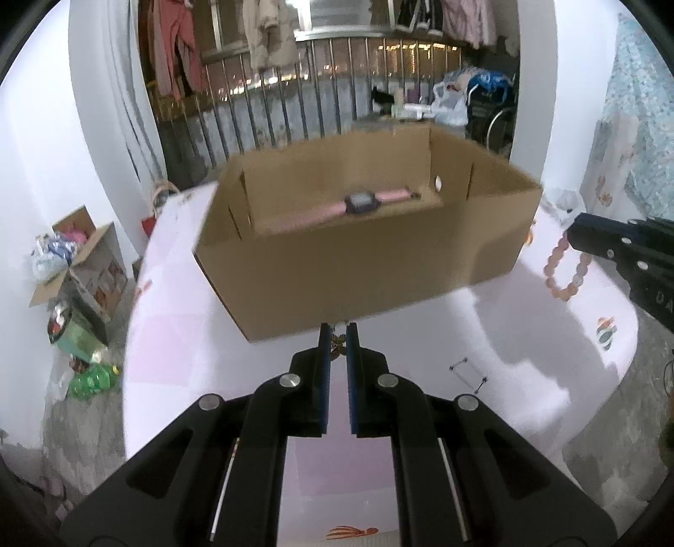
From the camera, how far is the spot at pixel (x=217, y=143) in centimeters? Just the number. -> 192.2
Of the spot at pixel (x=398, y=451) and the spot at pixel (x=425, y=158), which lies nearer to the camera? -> spot at pixel (x=398, y=451)
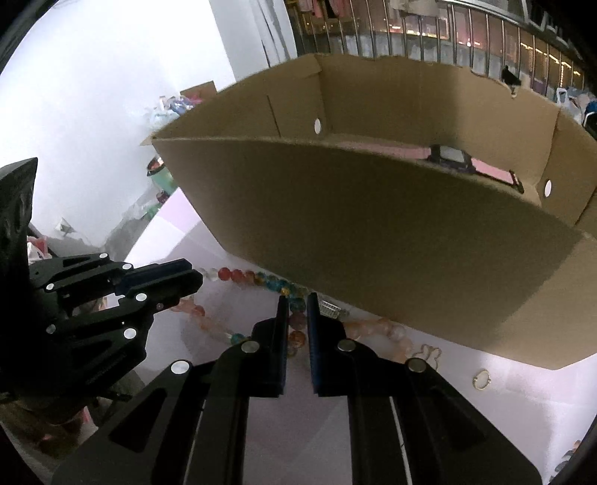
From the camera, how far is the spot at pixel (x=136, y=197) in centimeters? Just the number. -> 119.1
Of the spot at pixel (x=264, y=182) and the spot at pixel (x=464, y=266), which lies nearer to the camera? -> spot at pixel (x=464, y=266)
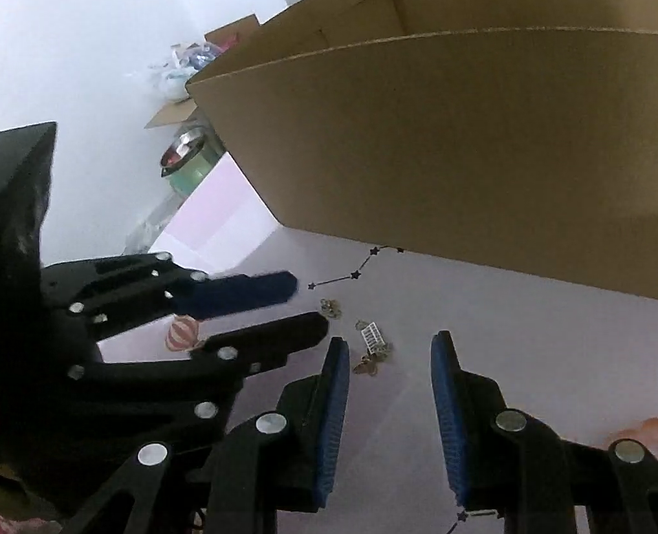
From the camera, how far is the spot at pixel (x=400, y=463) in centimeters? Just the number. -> 13.4
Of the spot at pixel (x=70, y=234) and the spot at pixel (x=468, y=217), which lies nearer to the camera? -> spot at pixel (x=468, y=217)
